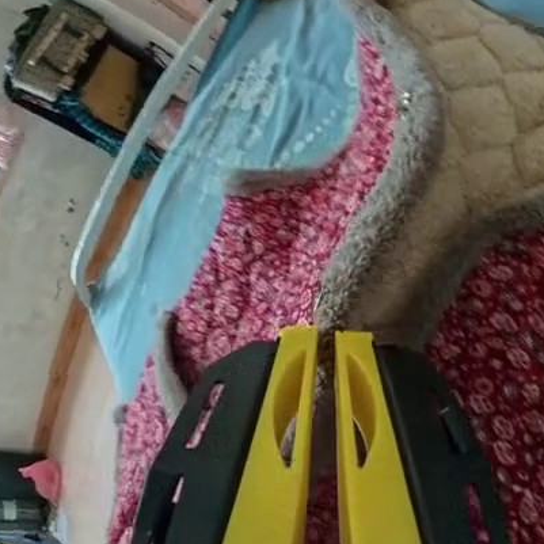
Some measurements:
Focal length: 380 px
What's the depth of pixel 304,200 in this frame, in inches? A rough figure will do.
17 inches
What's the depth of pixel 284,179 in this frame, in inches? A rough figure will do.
18 inches
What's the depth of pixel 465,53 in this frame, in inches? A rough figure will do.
12 inches
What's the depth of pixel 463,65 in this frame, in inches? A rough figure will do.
12 inches
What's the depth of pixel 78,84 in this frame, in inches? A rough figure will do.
94 inches
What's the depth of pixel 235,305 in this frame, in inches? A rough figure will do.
18 inches
